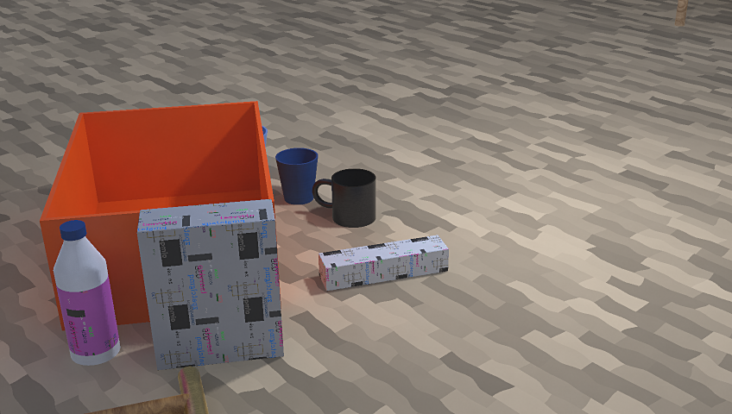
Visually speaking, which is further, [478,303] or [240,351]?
[478,303]

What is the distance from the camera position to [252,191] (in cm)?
155.5

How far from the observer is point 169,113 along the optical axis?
147.2cm

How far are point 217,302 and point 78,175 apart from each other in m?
0.430

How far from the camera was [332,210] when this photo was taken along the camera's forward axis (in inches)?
57.14

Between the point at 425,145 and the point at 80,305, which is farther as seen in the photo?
the point at 425,145

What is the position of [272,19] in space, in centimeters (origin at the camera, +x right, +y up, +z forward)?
(-29.0, 58.1, 266.1)

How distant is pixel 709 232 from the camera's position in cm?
140.7

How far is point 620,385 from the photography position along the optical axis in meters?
1.058

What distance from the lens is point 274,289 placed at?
1071 millimetres

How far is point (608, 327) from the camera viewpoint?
1.170 metres

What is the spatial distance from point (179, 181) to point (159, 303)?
51.2cm

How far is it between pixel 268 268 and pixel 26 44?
1.709m

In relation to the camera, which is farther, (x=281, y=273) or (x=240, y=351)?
(x=281, y=273)

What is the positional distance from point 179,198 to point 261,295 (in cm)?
51.9

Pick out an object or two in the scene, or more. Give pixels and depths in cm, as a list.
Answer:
- cup (297, 174): 147.7 cm
- box (382, 262): 126.5 cm

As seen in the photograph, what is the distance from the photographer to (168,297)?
1.051 meters

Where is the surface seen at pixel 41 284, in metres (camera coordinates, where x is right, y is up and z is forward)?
(-0.486, -0.116, 1.285)
